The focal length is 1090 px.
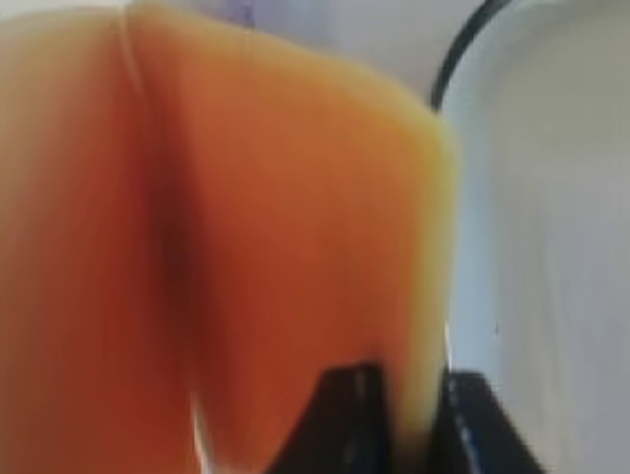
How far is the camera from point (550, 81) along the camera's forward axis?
18.1cm

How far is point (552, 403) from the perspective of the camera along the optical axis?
0.200 metres

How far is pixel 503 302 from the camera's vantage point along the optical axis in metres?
0.195

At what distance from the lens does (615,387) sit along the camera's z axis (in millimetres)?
198

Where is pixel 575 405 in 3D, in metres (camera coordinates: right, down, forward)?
(0.048, 0.031, 0.200)

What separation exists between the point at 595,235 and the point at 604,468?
0.046 meters

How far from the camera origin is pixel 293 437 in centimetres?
10.2

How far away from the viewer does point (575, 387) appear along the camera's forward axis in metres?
0.199

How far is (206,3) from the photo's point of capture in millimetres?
180

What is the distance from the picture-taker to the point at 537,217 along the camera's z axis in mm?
189

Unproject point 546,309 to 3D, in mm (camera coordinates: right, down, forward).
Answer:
(41, 13, 195)

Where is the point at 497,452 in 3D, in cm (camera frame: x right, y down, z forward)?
(1.6, 1.9, 9.7)

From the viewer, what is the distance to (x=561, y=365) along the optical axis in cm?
19.8
